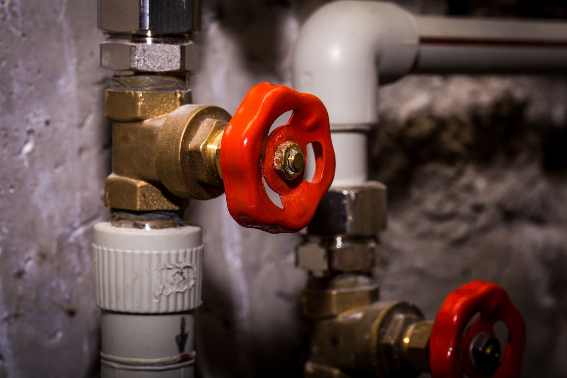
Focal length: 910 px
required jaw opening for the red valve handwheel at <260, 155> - 5 centimeters.
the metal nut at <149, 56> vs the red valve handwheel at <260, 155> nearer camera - The red valve handwheel.
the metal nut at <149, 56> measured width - 4 centimeters.
